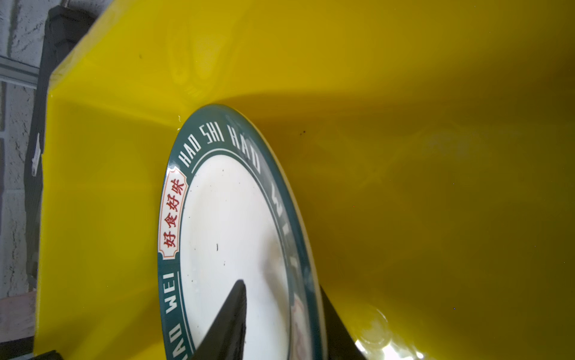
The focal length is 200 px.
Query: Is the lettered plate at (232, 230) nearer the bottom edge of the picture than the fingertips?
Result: no
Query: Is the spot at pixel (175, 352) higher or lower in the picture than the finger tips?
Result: lower
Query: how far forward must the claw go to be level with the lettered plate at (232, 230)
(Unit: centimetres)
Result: 4.5
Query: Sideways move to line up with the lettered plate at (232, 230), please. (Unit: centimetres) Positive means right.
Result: -2.8
